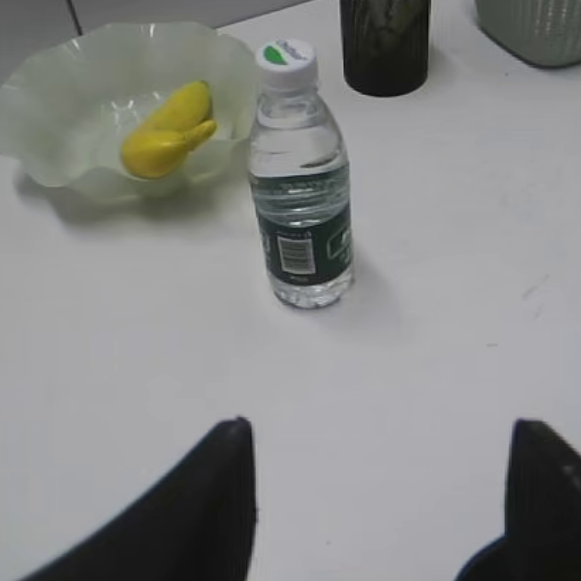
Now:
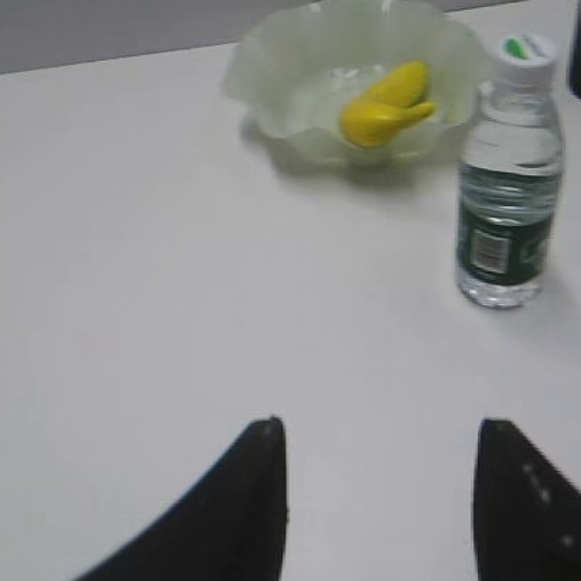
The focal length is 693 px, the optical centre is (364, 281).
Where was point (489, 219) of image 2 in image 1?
[289, 224]
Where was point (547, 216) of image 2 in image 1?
[342, 209]
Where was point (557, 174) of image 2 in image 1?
[341, 167]
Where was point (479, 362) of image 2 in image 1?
[314, 364]
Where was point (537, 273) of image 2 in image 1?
[347, 265]
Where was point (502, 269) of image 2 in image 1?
[312, 269]
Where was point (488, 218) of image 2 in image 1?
[287, 223]
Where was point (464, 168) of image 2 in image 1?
[253, 180]
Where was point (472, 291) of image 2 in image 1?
[291, 297]
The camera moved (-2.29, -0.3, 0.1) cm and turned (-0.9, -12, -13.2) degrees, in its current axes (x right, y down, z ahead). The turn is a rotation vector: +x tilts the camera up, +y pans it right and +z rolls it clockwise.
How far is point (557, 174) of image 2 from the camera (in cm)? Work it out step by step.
In image 1: (341, 167)
Lens distortion: small
With the camera's turn undone = (341, 167) rotated by (0.9, 12, 13.2) degrees = (515, 168)
Parallax in x = 515 - 557 = -42 px
Pixels from centre = 515 - 364 = 151 px
Depth = (focal length * move right - pixels from centre * move ahead) / parallax = (693 * (-2.29) - 151 * 0.1) / (-42) = (-1586.97 - 15.1) / (-42) = -1602.07 / (-42) = 38.1 cm
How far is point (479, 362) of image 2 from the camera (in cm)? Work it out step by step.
In image 1: (314, 364)
Lens distortion: small
With the camera's turn undone = (314, 364) rotated by (0.9, 12, 13.2) degrees = (442, 356)
Parallax in x = 442 - 479 = -37 px
Pixels from centre = 442 - 364 = 78 px
Depth = (focal length * move right - pixels from centre * move ahead) / parallax = (693 * (-2.29) - 78 * 0.1) / (-37) = (-1586.97 - 7.8) / (-37) = -1594.77 / (-37) = 43.1 cm
